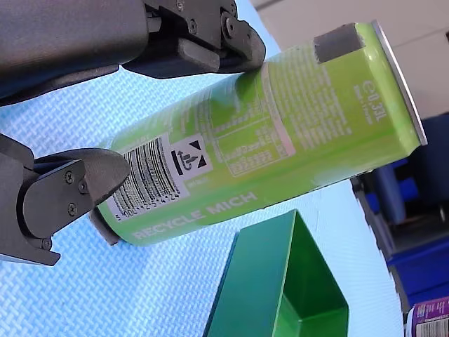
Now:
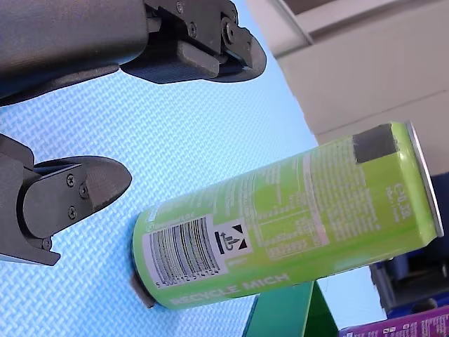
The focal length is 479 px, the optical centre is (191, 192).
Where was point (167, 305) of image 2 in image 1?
[132, 242]
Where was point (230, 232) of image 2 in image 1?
[187, 150]
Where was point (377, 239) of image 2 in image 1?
[351, 146]
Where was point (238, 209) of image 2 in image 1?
[193, 124]
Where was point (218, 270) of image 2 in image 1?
[178, 194]
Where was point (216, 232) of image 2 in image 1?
[172, 151]
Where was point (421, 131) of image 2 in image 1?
[408, 75]
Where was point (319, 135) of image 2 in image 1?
hidden
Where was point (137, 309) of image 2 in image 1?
[99, 247]
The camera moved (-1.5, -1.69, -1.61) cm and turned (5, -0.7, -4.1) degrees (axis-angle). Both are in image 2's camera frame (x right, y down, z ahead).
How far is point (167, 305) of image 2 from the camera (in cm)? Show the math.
Same point in image 1: (132, 242)
Lens distortion: small
Corrected for the turn = (132, 242) rotated by (-5, 0.7, 4.1) degrees = (132, 280)
Parallax in x = 132 − 167 = -35 px
Pixels from centre = 132 − 191 = -59 px
Depth = (focal length × move right − pixels from centre × move ahead) ÷ parallax = (479 × (-1.5) − (-59) × (-1.61)) ÷ (-35) = (-718.5 − 94.99) ÷ (-35) = -813.49 ÷ (-35) = 23.2 cm
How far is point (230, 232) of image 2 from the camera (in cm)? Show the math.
Same point in image 1: (187, 150)
Lens distortion: small
Corrected for the turn = (187, 150) rotated by (-5, 0.7, 4.1) degrees = (194, 192)
Parallax in y = 192 − 232 = -40 px
Pixels from centre = 192 − 192 = 0 px
Depth = (focal length × move down − pixels from centre × move ahead) ÷ parallax = (479 × (-1.69) − 0 × (-1.61)) ÷ (-40) = (-809.51 − 0) ÷ (-40) = -809.51 ÷ (-40) = 20.2 cm
